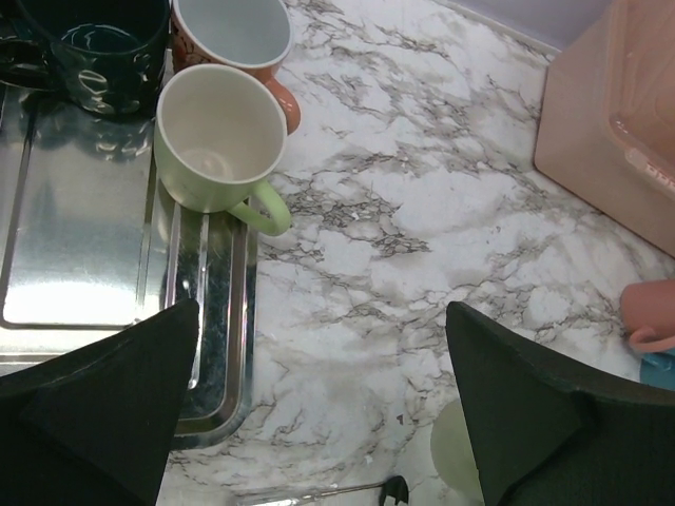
From the camera's view, would pushing the black mug seen at (116, 71) on its right side make it slide toward the light green mug seen at (222, 134)?
no
For 'the gripper does not have the light green mug seen at (222, 134) on its ___ side' to be accurate in the camera view, which word goes in the blank, left or right?
right
If this photo were printed and then turned round through a full circle, which side would the black mug seen at (116, 71) be on, left or right?
left
